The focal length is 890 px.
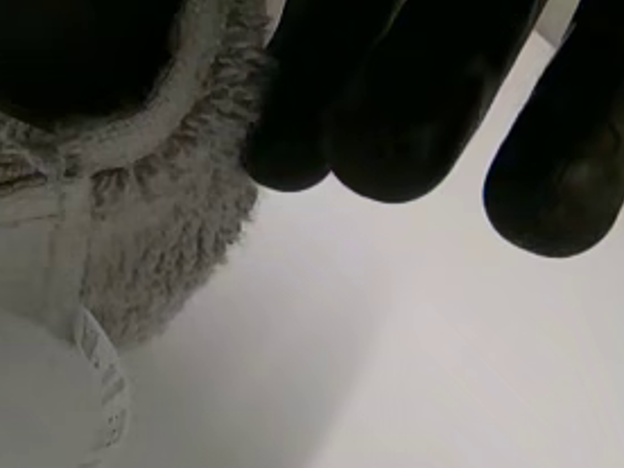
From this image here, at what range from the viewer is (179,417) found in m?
0.222

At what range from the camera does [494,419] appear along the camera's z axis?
305 mm

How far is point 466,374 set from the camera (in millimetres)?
312

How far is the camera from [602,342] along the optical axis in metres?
0.388

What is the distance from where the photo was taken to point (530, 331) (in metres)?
0.355
